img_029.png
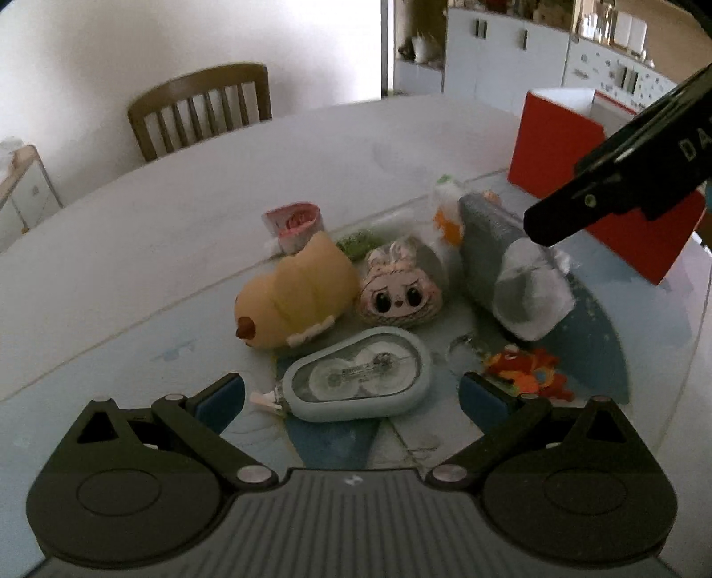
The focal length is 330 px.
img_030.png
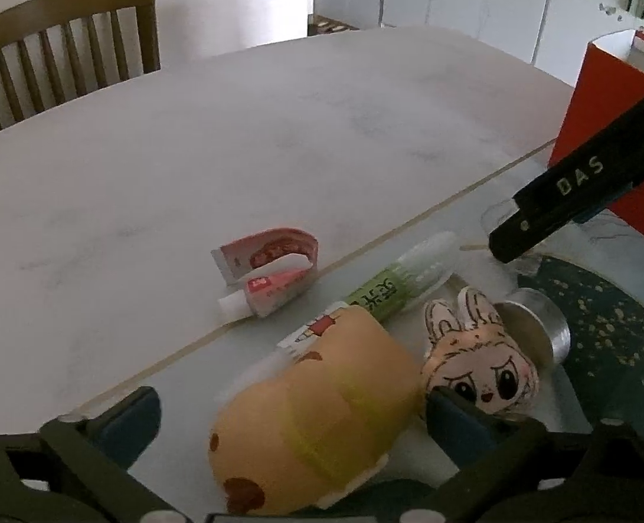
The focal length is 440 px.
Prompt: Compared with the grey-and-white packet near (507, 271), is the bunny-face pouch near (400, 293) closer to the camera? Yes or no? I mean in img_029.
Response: No

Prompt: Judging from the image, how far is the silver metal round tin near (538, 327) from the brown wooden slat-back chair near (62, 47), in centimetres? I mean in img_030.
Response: 103 cm

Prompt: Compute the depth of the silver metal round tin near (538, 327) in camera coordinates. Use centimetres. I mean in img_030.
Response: 17 cm

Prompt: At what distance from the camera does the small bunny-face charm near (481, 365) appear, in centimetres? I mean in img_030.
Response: 16 cm

